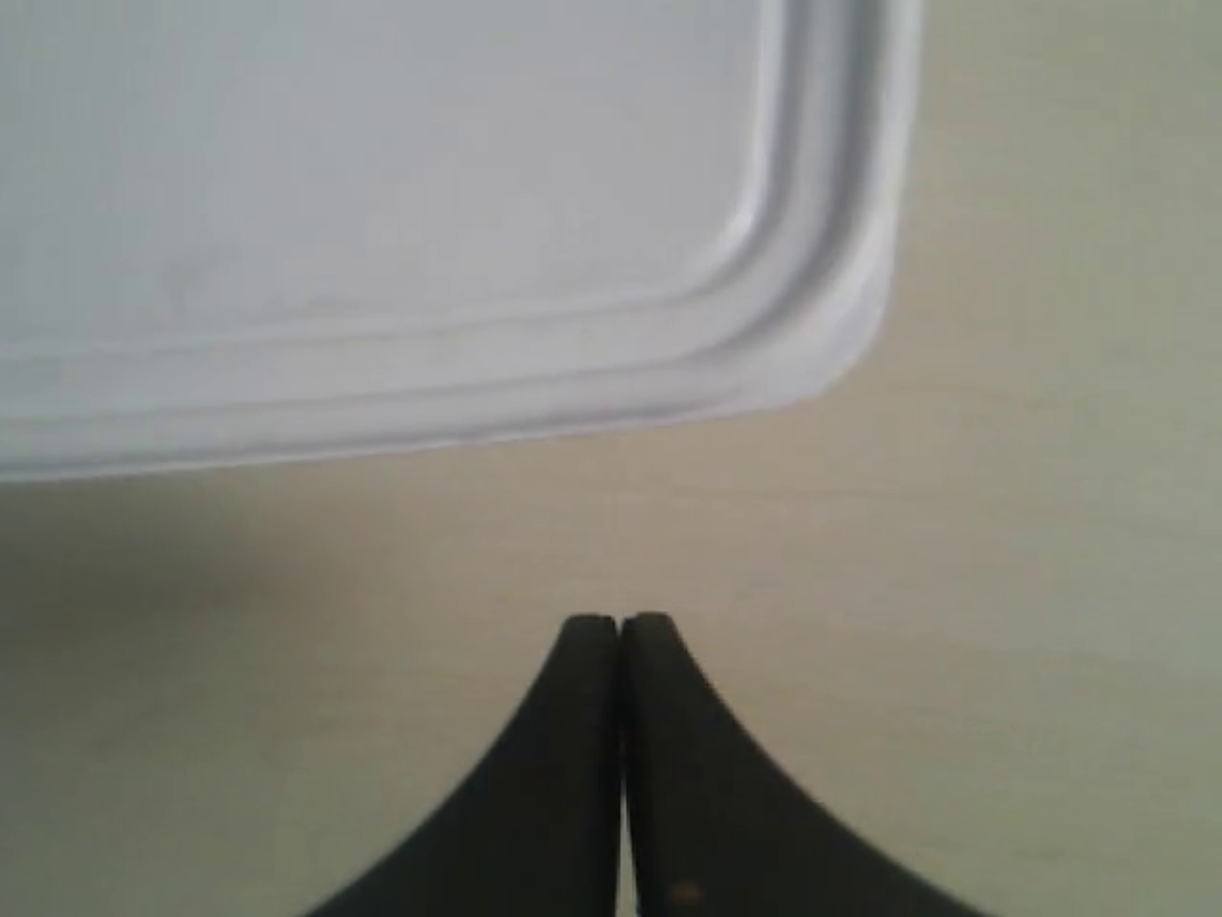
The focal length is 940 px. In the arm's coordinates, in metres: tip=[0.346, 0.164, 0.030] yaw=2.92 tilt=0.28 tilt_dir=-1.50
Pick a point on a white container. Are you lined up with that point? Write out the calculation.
White container: at (308, 228)
Spot straight below the gripper: (634, 585)
Error right in the picture: about -0.061 m
Error up in the picture: about 0.063 m
Picture right, in the arm's axes = (cos(yaw), sin(yaw)) = (cos(2.92), sin(2.92)) = (-0.976, 0.220)
Picture up, in the arm's axes = (-sin(yaw), cos(yaw)) = (-0.220, -0.976)
Move = error right * picture right + error up * picture up = -0.061 * (-0.976, 0.220) + 0.063 * (-0.220, -0.976) = (0.046, -0.075) m
Target = tip + move = (0.346, 0.164) + (0.046, -0.075) = (0.392, 0.089) m
Distance to move = sqrt(0.046^2 + (-0.075)^2) = 0.088 m
Lined up (within 0.02 m)? 0.088 >= 0.02, so no
